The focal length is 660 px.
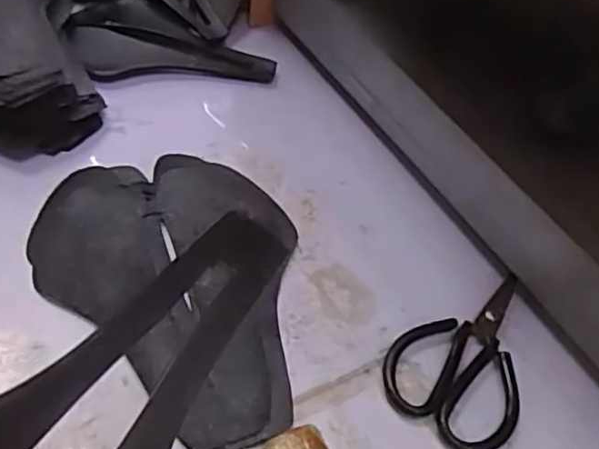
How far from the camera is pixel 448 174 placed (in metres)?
0.619

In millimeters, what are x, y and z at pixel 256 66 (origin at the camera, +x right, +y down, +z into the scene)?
(-46, -169, 710)

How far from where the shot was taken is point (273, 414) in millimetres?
458

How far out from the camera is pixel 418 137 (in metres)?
0.640

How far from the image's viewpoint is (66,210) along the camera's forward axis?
538mm

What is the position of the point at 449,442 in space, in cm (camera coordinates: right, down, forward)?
(10.5, 15.3, 47.8)

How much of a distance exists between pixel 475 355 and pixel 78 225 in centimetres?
33.1

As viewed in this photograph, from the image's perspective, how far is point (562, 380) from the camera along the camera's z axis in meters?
0.534

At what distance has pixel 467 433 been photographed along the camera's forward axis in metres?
0.483

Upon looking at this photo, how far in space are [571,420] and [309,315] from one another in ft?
0.690

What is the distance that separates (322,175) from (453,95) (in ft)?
0.449

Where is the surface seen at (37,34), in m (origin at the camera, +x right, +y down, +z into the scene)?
(-0.233, -0.170, 0.578)

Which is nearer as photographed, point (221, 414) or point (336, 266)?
point (221, 414)

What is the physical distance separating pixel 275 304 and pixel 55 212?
195mm

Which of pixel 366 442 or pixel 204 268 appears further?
pixel 366 442

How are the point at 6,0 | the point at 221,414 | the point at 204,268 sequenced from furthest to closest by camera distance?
the point at 6,0 → the point at 221,414 → the point at 204,268

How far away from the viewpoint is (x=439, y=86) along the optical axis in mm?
603

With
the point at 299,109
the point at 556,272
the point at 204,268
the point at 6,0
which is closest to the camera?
the point at 204,268

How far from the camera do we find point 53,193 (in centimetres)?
54.9

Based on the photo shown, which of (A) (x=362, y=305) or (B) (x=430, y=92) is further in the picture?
(B) (x=430, y=92)

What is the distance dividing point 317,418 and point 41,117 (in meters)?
0.340

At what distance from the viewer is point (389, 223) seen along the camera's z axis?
60.1cm

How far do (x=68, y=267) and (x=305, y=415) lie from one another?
0.691 feet
